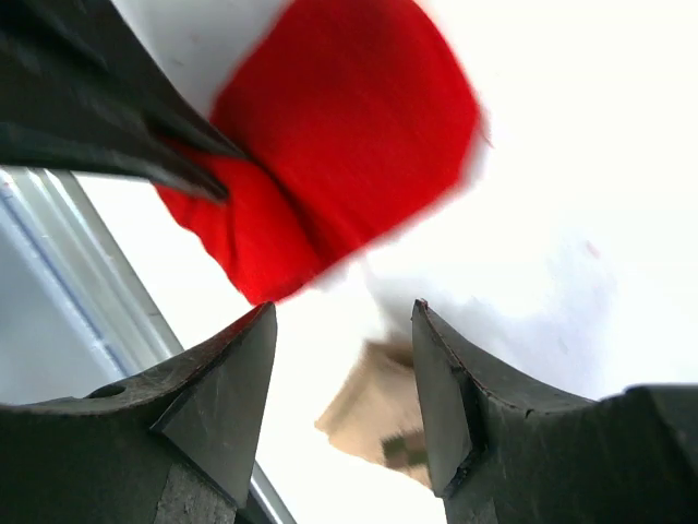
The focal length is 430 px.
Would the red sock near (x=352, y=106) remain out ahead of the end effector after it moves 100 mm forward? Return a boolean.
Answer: False
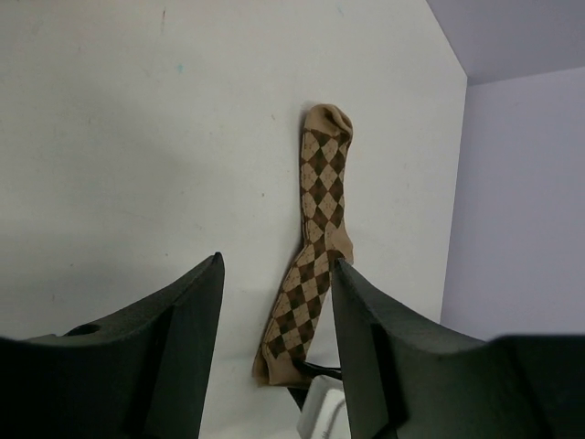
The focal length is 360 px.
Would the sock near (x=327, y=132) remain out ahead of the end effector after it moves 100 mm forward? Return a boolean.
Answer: True
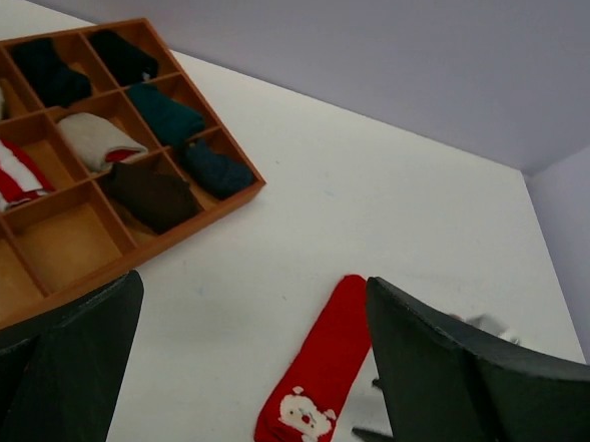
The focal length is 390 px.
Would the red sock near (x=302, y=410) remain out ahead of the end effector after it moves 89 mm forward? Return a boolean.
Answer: False
